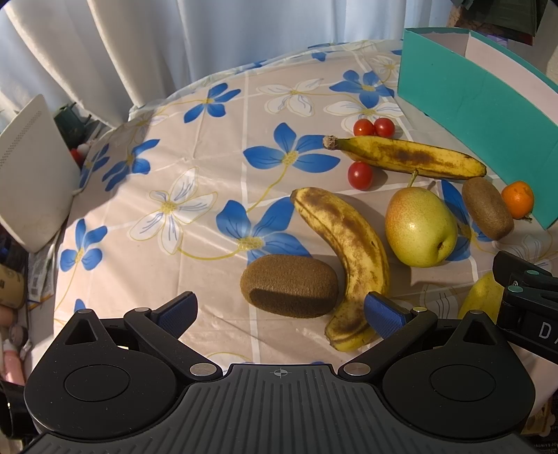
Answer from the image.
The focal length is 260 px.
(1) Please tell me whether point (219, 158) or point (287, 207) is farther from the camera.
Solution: Point (219, 158).
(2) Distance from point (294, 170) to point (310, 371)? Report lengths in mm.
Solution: About 235 mm.
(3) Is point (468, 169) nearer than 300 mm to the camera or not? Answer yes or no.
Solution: Yes.
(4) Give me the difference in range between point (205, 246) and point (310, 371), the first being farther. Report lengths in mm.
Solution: About 181 mm.
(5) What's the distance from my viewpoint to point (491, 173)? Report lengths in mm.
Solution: About 233 mm.
